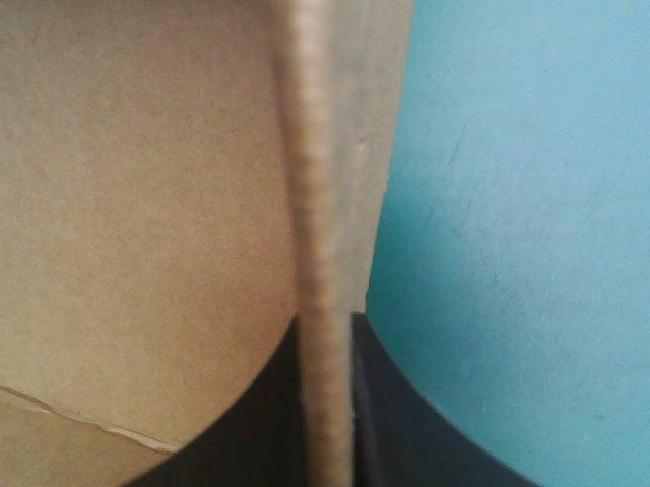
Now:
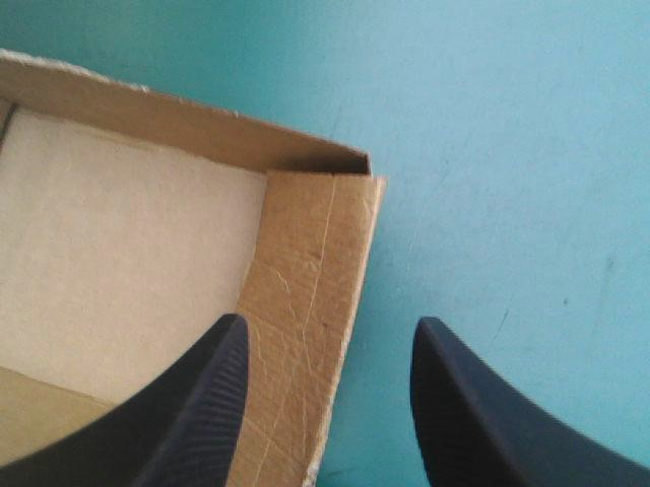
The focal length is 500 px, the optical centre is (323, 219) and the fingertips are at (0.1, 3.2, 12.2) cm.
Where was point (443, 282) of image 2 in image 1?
[587, 339]
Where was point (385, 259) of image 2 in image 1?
[514, 304]
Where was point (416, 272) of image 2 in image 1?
[553, 323]
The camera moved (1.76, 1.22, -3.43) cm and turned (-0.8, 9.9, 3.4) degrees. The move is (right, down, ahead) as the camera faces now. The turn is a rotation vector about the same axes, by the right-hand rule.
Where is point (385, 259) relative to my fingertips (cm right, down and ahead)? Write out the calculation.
Match in image 1: (514, 304)
Lens distortion: small
With the camera's turn undone = (514, 304) rotated by (0.8, -9.9, -3.4) degrees = (424, 284)
Shift in x = 424 − 385 = 39 px
Pixels from centre = 424 − 323 = 101 px
Depth = (focal length × move right − pixels from centre × move ahead) / shift = (500 × 1.76 − 101 × (-3.43)) / 39 = (880 − (-346.43)) / 39 = 1226.43 / 39 = 31.4 cm
Right of the camera = (x − centre x) × depth / focal length = (385 − 323) × 31.4 / 500 = 3.9 cm
Down from the camera = (y − centre y) × depth / focal length = (259 − 219) × 31.4 / 500 = 2.5 cm
Offset = (right, down, depth) − fingertips = (3.9, 2.5, 31.4) − (0.1, 3.2, 12.2) = (3.8, -0.7, 19.2) cm
Would the fingertips close on that exact spot? no
